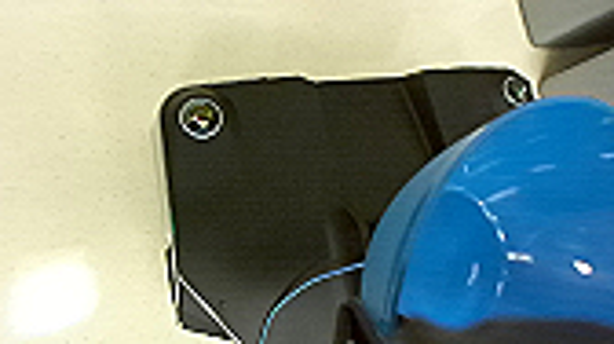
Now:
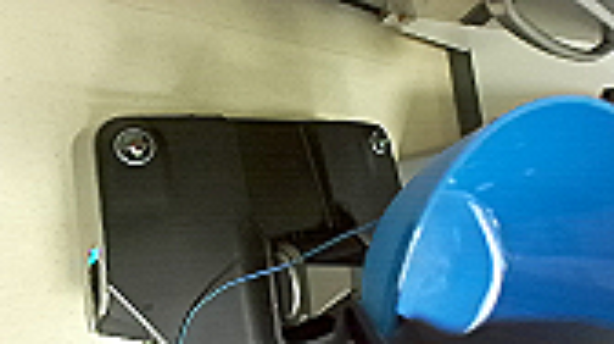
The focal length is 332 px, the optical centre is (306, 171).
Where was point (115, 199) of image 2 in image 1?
[182, 178]
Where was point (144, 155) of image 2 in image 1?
[212, 127]
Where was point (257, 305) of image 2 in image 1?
hidden
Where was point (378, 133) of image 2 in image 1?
[513, 78]
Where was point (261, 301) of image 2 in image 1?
hidden
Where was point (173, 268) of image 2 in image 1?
[249, 259]
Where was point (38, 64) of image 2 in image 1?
[132, 58]
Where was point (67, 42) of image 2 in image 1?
[155, 33]
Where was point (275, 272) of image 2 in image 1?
hidden
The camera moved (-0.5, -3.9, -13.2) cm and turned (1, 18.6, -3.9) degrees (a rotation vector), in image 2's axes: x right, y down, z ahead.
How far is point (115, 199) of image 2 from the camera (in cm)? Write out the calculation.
Match in image 1: (182, 178)
Lens distortion: small
Corrected for the turn = (182, 178) rotated by (-1, -18.6, 3.9) degrees = (36, 171)
Shift in x = 36 - 115 = -79 px
Pixels from centre = 36 - 306 = -270 px
Depth = (focal length * move right - pixels from centre * move ahead) / shift = (332 * (-0.5) - (-270) * (-13.2)) / (-79) = (-166 - 3564) / (-79) = -3730 / (-79) = 47.2 cm
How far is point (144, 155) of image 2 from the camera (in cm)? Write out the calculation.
Match in image 1: (212, 127)
Lens distortion: small
Corrected for the turn = (212, 127) rotated by (-1, -18.6, 3.9) degrees = (83, 115)
Shift in x = 83 - 144 = -61 px
Pixels from centre = 83 - 306 = -223 px
Depth = (focal length * move right - pixels from centre * move ahead) / shift = (332 * (-0.5) - (-223) * (-13.2)) / (-61) = (-166 - 2943.6) / (-61) = -3109.6 / (-61) = 51.0 cm
